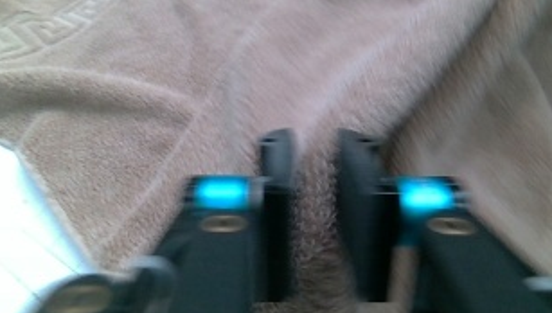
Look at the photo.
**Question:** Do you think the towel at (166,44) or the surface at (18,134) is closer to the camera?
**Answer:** surface at (18,134)

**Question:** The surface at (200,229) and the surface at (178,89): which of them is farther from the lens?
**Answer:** surface at (178,89)

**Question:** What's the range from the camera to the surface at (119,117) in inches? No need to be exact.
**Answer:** 11

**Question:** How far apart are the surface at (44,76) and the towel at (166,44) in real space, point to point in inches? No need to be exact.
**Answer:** 4

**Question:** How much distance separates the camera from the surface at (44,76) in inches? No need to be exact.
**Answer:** 11

